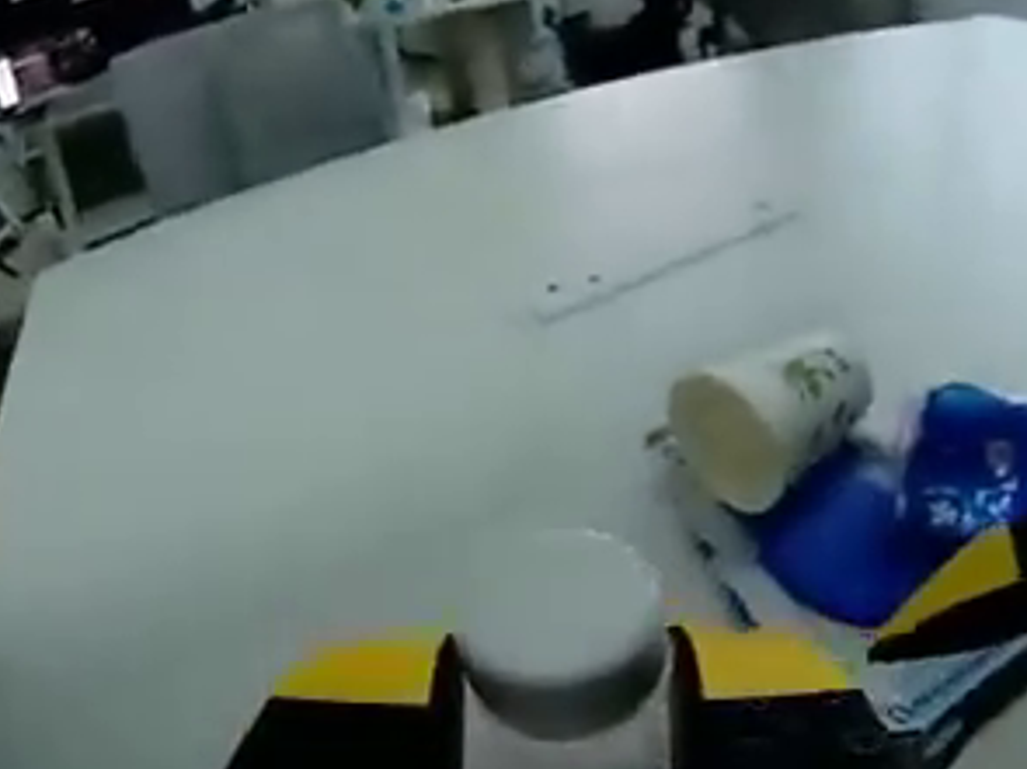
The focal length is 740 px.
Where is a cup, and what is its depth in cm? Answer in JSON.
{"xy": [767, 412], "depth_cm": 29.8}
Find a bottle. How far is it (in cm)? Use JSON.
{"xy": [565, 645], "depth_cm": 10.0}
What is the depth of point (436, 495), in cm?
38.3
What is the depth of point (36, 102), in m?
2.497
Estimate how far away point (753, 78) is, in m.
1.127
